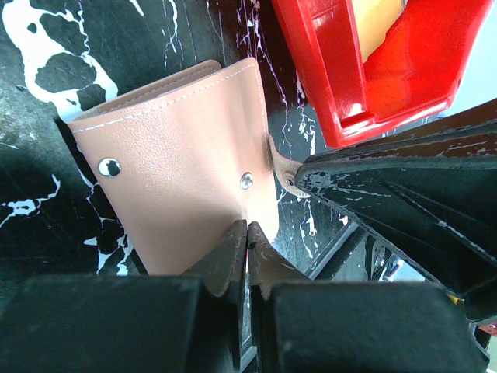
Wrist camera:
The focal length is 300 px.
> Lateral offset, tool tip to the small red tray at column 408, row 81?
Right by 3.7 in
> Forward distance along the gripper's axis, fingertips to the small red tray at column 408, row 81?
3.2 in
